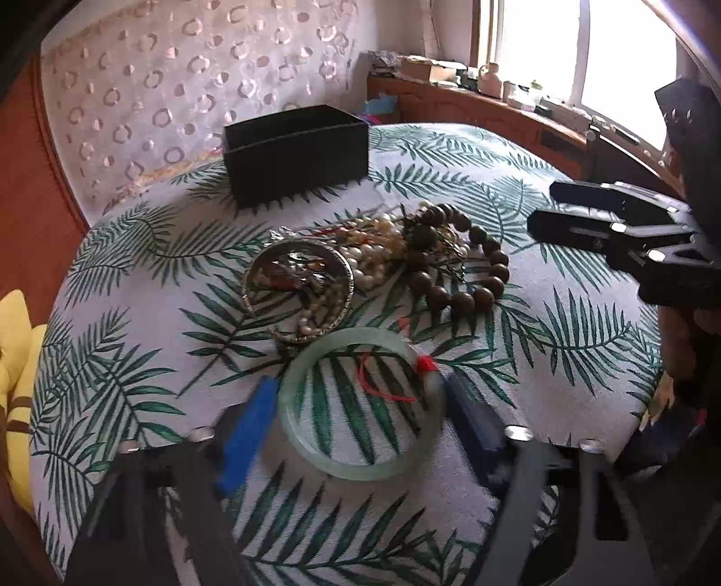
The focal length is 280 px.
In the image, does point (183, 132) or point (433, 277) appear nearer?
point (433, 277)

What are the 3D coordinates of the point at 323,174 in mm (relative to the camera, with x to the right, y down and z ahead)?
(-32, -118, 225)

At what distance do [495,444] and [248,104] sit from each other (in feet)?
7.256

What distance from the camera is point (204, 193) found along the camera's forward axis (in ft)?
0.818

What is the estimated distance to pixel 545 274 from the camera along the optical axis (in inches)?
6.65

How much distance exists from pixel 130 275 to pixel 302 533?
0.228 m

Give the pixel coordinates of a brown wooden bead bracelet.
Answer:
[469,270]

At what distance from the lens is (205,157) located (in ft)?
3.540

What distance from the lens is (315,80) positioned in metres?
1.531

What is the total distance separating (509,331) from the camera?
140 mm

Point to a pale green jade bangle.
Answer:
(360,468)

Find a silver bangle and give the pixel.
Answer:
[297,284]

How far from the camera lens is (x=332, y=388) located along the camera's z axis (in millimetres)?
123

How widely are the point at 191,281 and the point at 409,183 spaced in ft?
0.671

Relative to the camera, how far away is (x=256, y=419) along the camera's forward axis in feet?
0.283

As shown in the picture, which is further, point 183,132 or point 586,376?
point 183,132

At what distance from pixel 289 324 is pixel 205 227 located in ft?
0.455

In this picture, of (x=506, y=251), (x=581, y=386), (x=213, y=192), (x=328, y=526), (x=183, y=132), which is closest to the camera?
(x=328, y=526)

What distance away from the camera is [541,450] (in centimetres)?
6.0

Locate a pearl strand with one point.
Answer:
[374,253]

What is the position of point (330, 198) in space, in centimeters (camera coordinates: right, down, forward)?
(-2.6, -9.3, 22.4)
